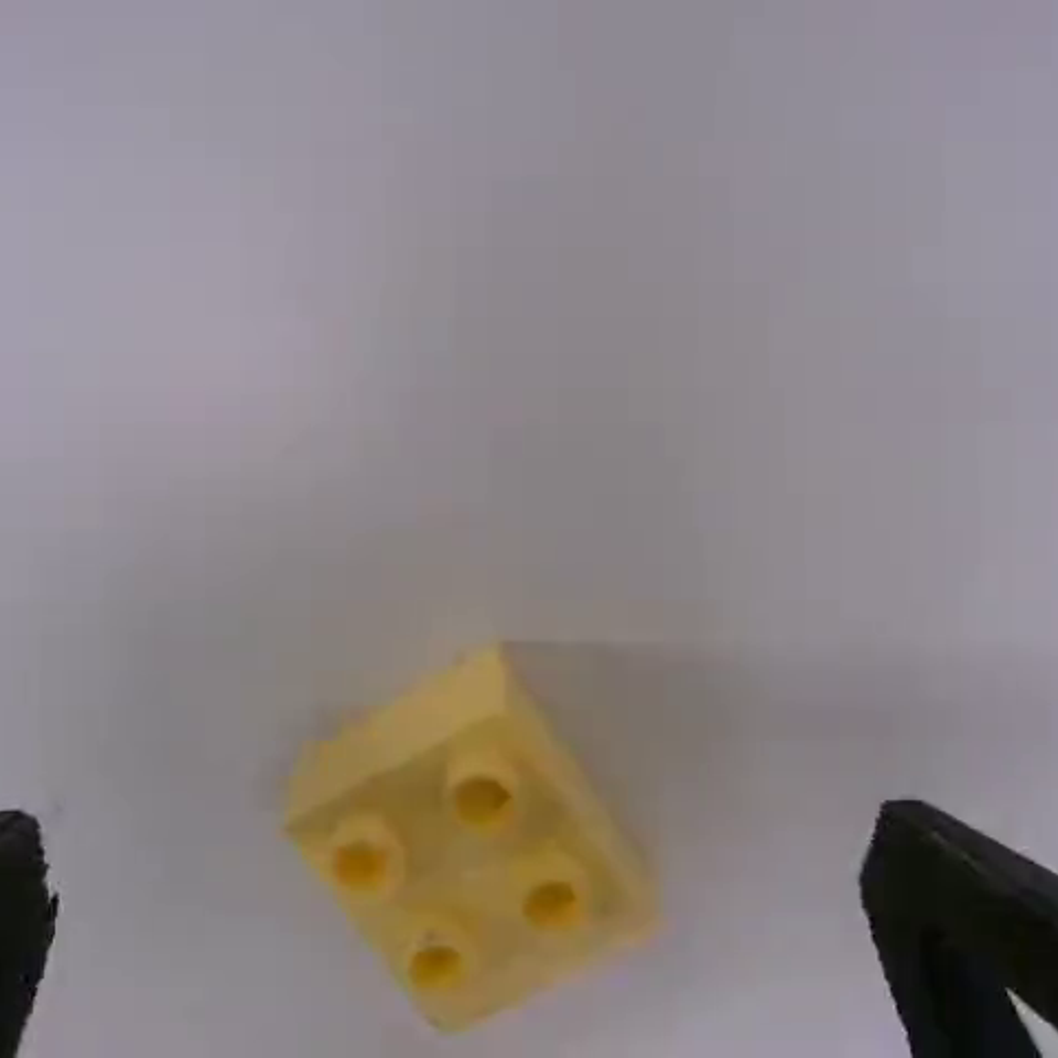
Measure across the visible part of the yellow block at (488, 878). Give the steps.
Actual size: about 4.1 cm
Opposite edges: (372, 710), (558, 980)
Size in the image = sqrt((558 - 372)^2 + (980 - 710)^2) = 328 px
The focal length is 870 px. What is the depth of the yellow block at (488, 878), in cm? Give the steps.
Depth = focal length * actual size / size in the image = 870 * 4.1 / 328 = 10.9 cm
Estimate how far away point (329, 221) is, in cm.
10.1
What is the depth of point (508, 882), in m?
0.101
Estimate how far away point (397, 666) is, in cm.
11.7
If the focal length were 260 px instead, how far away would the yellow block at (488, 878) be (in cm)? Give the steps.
Depth = focal length * actual size / size in the image = 260 * 4.1 / 328 = 3.2 cm
